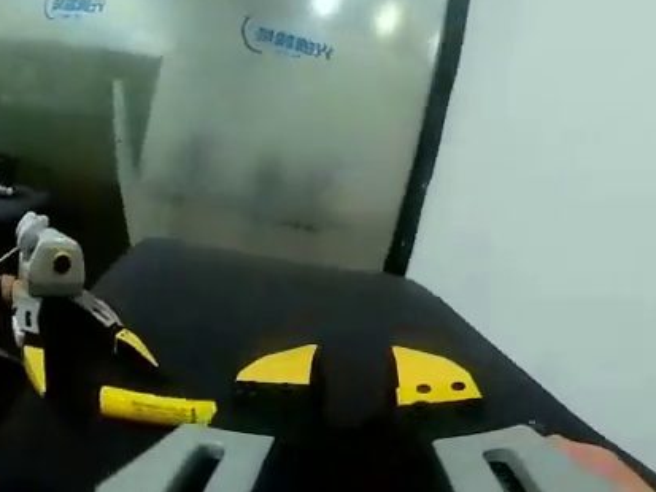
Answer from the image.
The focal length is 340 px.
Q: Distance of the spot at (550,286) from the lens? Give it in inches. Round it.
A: 19 in
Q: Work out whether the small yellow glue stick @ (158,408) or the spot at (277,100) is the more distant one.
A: the spot at (277,100)
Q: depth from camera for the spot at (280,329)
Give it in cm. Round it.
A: 51 cm
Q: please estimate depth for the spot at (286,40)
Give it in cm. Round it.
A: 72 cm
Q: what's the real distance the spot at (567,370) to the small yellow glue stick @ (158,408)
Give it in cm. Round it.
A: 55 cm
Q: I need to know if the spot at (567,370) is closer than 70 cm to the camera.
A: yes
